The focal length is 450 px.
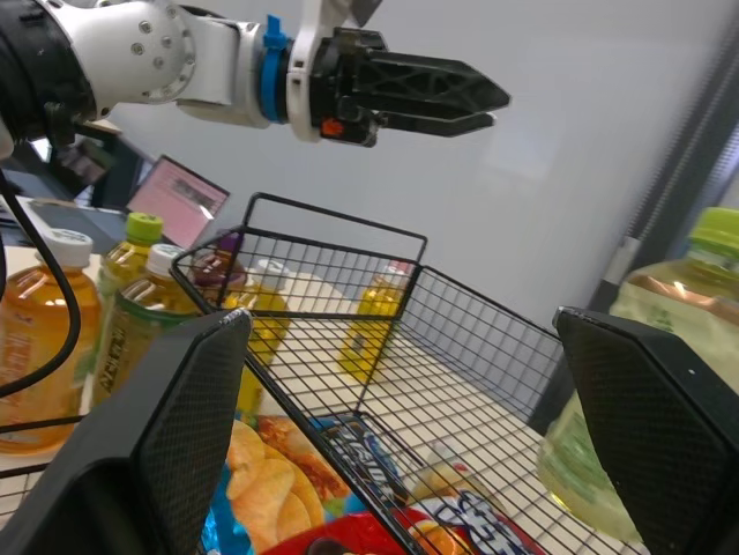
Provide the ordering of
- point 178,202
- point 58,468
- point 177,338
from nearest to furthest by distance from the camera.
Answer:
1. point 58,468
2. point 177,338
3. point 178,202

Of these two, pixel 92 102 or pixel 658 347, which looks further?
pixel 92 102

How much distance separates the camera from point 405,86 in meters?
0.237

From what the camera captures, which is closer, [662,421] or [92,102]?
[662,421]

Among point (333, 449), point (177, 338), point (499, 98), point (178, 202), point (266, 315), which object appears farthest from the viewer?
point (178, 202)

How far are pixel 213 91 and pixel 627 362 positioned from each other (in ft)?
0.879

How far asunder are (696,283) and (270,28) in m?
0.254

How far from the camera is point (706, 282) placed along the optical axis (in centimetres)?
18.6

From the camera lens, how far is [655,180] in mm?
698

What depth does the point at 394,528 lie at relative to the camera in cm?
13.3

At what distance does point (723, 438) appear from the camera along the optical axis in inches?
2.33

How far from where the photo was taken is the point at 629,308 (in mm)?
199

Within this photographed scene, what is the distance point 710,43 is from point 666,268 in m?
0.689

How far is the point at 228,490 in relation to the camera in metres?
0.256

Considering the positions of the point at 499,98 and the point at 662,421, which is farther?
the point at 499,98

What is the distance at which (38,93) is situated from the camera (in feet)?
0.743

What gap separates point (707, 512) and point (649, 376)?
0.019m

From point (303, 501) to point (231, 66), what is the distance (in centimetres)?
26.0

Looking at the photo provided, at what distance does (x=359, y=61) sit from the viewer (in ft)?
0.791

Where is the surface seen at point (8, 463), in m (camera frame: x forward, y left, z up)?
(0.309, 0.252, -0.125)

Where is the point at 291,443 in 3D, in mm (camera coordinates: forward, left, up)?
(295, 53, -105)

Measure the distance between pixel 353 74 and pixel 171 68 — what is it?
10.4cm

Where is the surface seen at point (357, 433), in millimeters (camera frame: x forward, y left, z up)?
(364, 12, -121)
